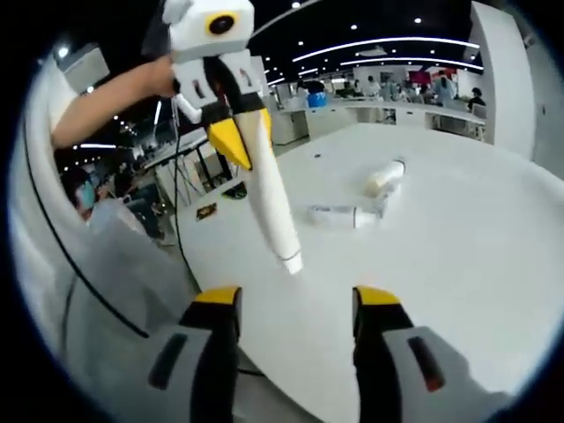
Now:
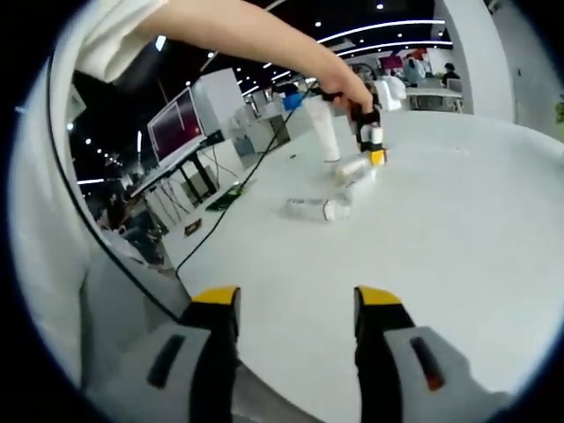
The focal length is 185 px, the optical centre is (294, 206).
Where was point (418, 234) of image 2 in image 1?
[435, 258]
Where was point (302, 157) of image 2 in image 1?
[327, 158]
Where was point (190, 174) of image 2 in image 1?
[206, 154]
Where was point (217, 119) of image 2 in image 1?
hidden
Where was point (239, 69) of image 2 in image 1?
[268, 58]
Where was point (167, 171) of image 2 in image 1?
[186, 149]
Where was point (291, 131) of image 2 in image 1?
[311, 129]
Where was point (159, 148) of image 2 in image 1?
[180, 124]
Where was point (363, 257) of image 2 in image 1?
[383, 272]
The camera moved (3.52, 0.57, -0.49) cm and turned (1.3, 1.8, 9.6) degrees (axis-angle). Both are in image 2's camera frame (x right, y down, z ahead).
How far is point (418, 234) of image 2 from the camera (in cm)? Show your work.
Same point in image 1: (435, 258)
Lens distortion: too large to triangulate
Estimated depth ≈ 20.9 cm
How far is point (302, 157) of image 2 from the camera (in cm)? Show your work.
Same point in image 1: (327, 158)
Lens distortion: small
With the camera's turn undone = (327, 158) rotated by (-1.3, -1.8, -9.6) degrees = (313, 158)
Parallax in x = 313 − 302 = 11 px
Pixels from centre = 313 − 294 = 19 px
Depth = (focal length × move right − pixels from centre × move ahead) / parallax = (185 × 3.52 − 19 × (-0.49)) / 11 = (651.2 − (-9.31)) / 11 = 660.51 / 11 = 60.0 cm
